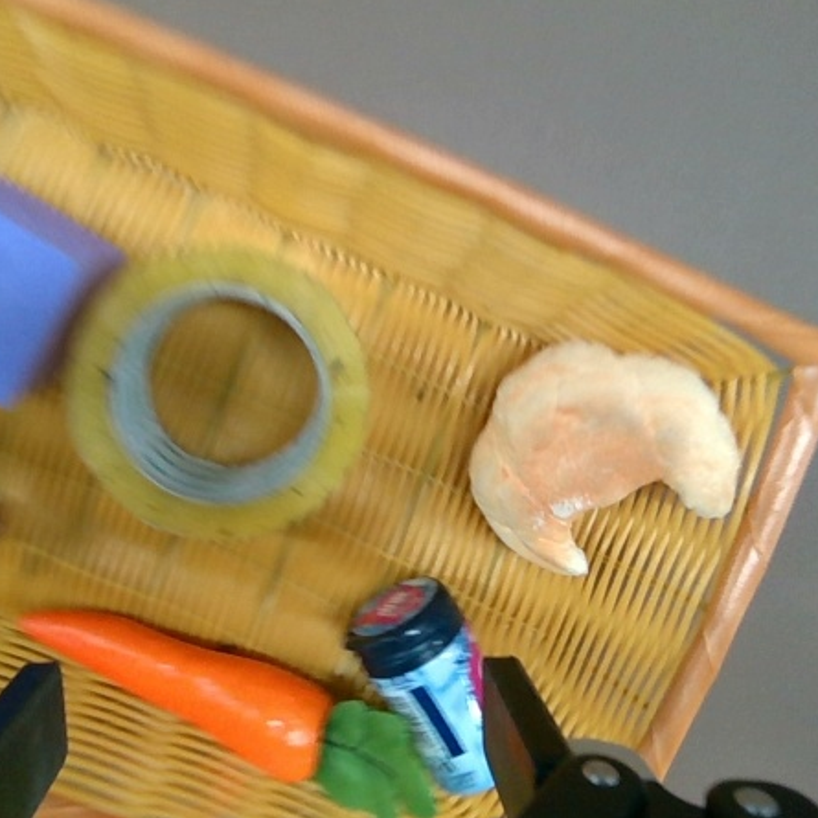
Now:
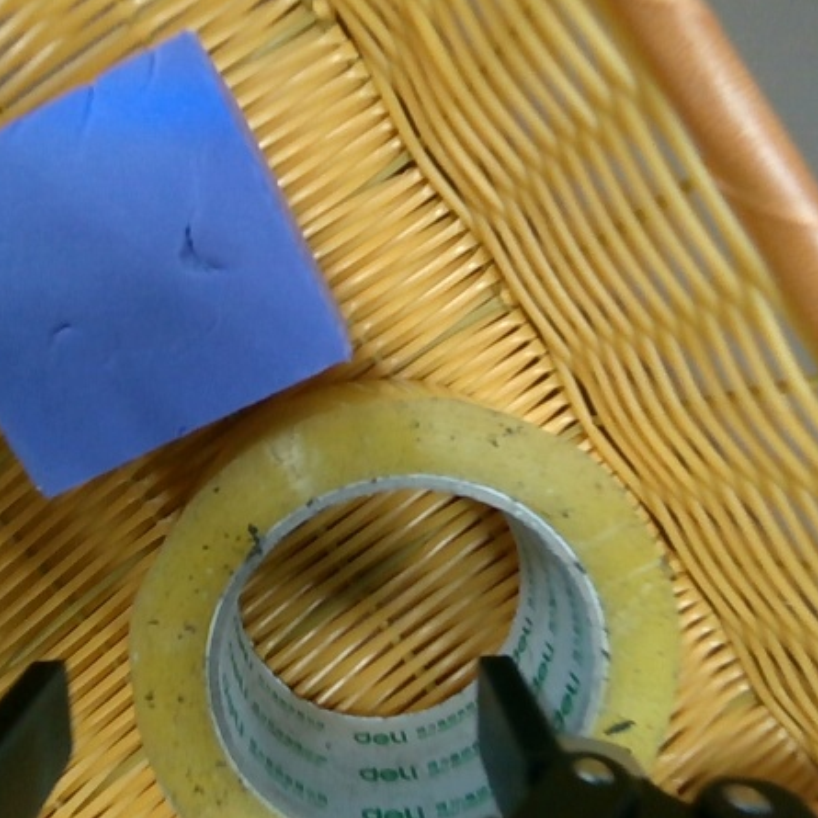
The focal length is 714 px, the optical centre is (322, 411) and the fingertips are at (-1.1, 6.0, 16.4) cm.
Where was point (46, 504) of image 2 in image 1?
[46, 443]
